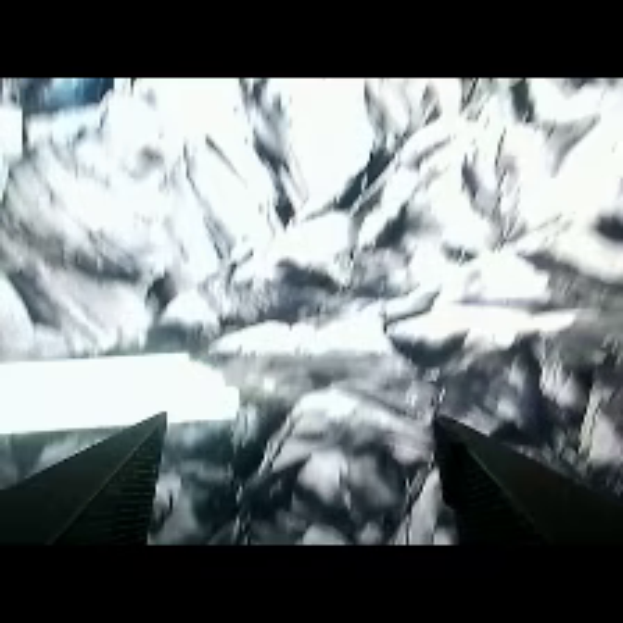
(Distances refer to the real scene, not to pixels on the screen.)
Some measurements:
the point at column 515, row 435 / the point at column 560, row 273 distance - 7.8 centimeters
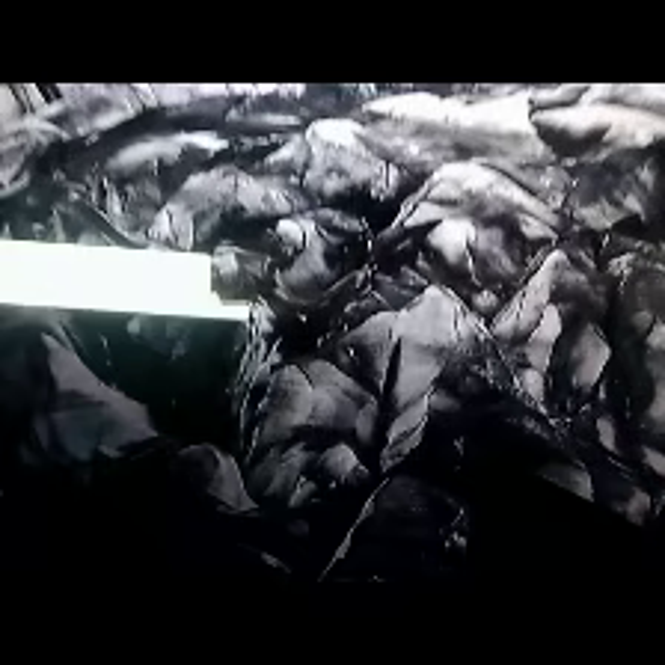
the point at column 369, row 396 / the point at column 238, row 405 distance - 6.7 centimeters
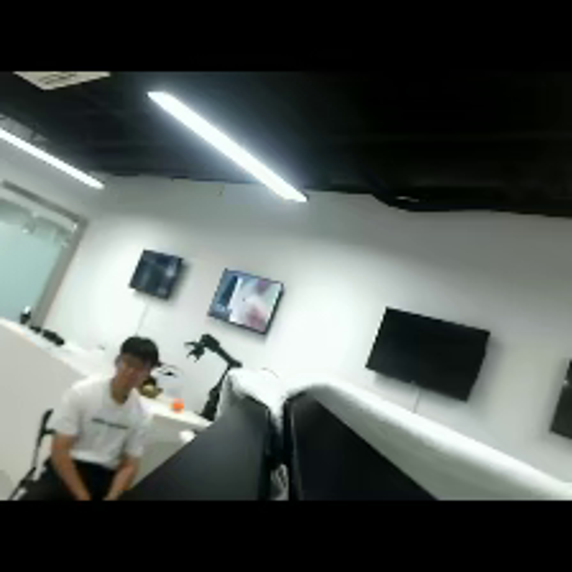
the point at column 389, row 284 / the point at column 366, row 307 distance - 13.1 centimeters
